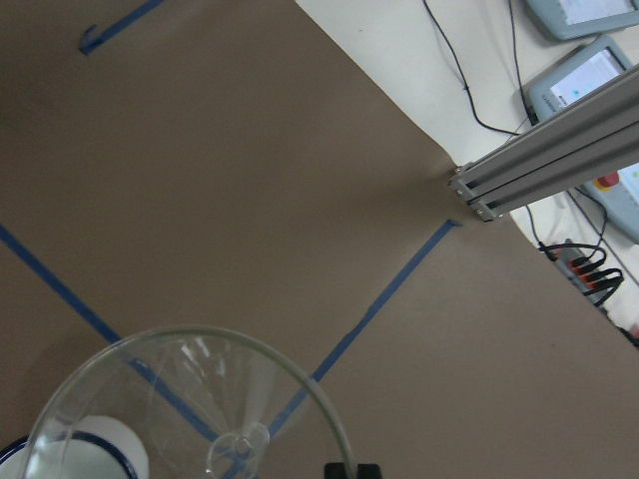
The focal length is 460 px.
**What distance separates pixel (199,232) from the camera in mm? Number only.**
465

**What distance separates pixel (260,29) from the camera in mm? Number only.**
520

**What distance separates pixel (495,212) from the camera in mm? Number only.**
516

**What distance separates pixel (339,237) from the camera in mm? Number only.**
498

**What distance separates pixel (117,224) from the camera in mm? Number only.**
448

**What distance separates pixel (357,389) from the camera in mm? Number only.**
472

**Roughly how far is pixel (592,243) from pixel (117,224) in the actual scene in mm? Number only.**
642

